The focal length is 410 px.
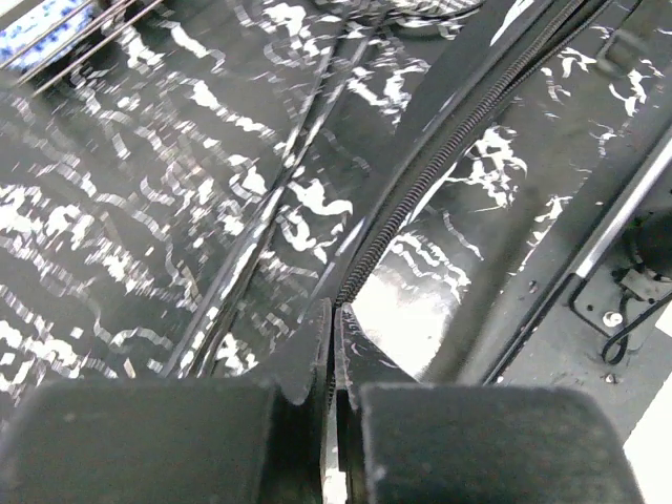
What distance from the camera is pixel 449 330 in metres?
0.377

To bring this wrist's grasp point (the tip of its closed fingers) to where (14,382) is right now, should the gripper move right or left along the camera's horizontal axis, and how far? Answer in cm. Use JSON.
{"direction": "left", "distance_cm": 2.5}

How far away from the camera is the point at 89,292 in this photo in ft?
1.290

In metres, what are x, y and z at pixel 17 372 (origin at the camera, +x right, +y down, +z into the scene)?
(-0.303, 0.110, 0.383)

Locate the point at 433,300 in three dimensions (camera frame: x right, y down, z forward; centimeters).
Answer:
(8.9, 4.2, 38.2)

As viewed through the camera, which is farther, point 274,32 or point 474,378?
point 274,32

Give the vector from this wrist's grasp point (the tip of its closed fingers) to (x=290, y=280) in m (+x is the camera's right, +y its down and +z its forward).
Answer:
(-0.043, 0.004, 0.241)

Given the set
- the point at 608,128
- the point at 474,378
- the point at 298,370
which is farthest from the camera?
the point at 608,128

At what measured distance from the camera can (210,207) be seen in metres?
0.403

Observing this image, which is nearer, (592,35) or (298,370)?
(298,370)

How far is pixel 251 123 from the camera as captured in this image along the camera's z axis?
0.415 meters

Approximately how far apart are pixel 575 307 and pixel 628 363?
0.224ft

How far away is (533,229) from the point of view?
39.2 cm

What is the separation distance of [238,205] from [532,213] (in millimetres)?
286

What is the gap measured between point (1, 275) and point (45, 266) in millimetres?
44

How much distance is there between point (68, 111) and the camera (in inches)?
16.65

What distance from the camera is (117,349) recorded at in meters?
0.384

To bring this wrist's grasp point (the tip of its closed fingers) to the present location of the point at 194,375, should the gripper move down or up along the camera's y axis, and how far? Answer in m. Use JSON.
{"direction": "down", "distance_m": 0.092}

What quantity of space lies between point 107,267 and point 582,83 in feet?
1.670

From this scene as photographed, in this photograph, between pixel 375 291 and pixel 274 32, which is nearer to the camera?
pixel 375 291

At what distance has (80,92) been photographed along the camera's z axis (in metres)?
0.426

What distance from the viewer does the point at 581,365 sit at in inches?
14.58

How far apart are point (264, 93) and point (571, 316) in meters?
0.371

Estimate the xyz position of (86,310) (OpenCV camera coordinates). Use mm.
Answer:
(-242, 52, 391)

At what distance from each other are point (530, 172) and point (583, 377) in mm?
198

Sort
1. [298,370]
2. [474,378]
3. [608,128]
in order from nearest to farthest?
[298,370] < [474,378] < [608,128]

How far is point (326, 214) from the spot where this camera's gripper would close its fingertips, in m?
0.257
